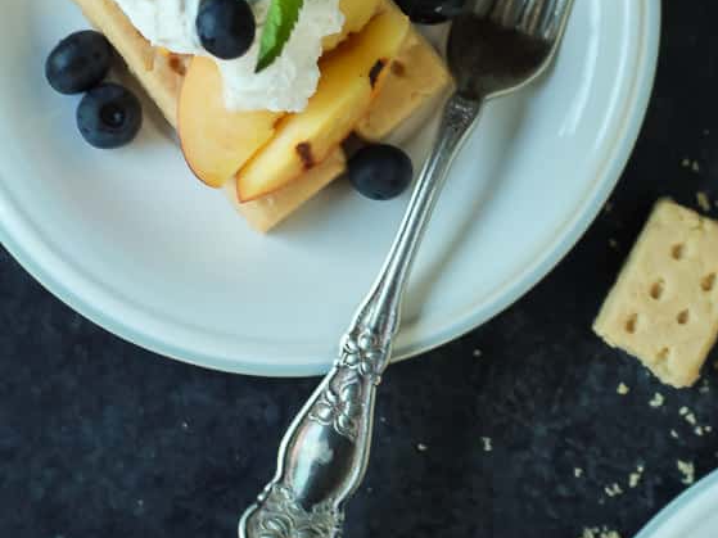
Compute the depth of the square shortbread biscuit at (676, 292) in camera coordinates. 47.9 cm.
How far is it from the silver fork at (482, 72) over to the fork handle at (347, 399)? 7.8 cm.
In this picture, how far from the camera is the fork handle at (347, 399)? 46.4 cm.
